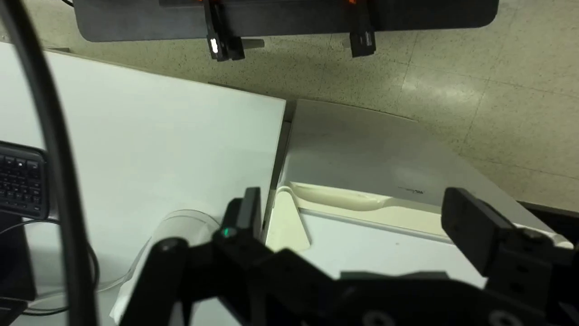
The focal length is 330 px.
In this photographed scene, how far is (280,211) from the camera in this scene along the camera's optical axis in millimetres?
516

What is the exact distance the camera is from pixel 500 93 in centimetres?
121.6

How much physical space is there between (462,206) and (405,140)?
818mm

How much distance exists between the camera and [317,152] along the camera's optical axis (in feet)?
2.302

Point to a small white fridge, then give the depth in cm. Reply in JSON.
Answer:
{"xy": [384, 249], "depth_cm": 53.9}

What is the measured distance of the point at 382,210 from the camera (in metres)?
0.521

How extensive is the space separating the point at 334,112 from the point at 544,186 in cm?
92.0

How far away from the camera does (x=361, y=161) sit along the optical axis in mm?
686

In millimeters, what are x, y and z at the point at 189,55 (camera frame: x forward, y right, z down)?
(1255, -382, -413)

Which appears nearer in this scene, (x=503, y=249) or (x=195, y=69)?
(x=503, y=249)

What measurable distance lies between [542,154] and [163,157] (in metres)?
1.369

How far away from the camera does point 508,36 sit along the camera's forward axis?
3.779ft

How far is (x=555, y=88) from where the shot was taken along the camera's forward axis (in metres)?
1.198

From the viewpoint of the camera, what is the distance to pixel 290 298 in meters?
0.084

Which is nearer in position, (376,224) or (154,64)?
(376,224)

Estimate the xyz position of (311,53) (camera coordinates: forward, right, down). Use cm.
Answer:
(122.4, 7.7, -40.9)

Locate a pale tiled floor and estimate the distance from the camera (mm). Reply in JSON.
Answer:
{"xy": [497, 113], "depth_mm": 1241}

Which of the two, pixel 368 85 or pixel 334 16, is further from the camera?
pixel 368 85

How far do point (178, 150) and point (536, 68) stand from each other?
1249mm

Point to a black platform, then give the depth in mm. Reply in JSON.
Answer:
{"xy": [289, 20], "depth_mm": 486}
